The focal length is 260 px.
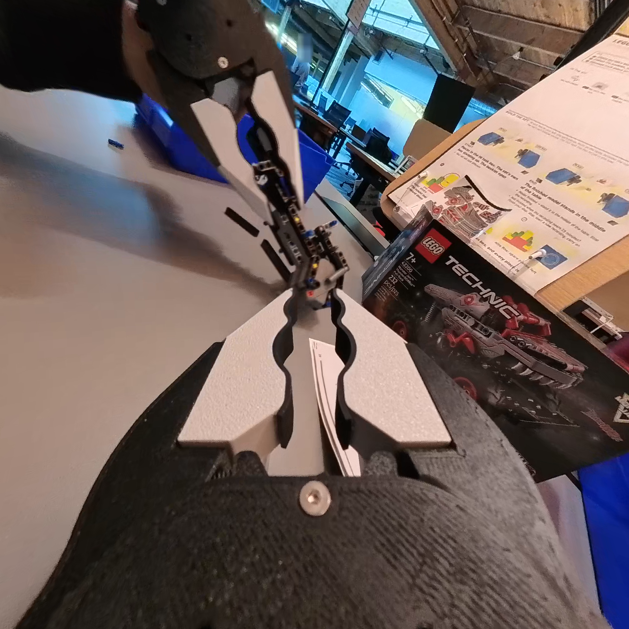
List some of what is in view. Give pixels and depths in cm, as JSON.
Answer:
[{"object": "blue bin", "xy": [313, 160], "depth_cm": 47.6}, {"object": "box", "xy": [476, 323], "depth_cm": 27.9}, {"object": "poster", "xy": [544, 170], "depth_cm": 38.7}]

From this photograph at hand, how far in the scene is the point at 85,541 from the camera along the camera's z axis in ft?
0.155

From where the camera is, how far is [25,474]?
0.109 m

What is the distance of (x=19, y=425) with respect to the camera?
11.8 cm

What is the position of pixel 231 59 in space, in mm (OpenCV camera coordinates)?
(-59, -181, 187)

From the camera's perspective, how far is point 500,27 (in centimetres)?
457.3

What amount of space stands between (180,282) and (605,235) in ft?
1.627

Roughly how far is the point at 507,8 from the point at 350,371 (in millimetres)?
7310

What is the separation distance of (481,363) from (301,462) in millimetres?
218

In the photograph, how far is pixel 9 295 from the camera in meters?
0.152

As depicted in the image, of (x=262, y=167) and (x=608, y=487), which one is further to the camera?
(x=608, y=487)

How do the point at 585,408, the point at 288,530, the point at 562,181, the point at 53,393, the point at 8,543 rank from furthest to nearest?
the point at 562,181 > the point at 585,408 > the point at 53,393 > the point at 8,543 > the point at 288,530

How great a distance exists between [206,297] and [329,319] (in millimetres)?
136

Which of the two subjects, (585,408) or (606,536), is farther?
(606,536)

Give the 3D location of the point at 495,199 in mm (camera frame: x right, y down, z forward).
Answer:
(277, -177, 404)

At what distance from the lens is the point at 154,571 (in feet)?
0.135

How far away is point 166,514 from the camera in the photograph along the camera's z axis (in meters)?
0.047

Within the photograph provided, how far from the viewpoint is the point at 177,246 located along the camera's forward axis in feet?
0.846
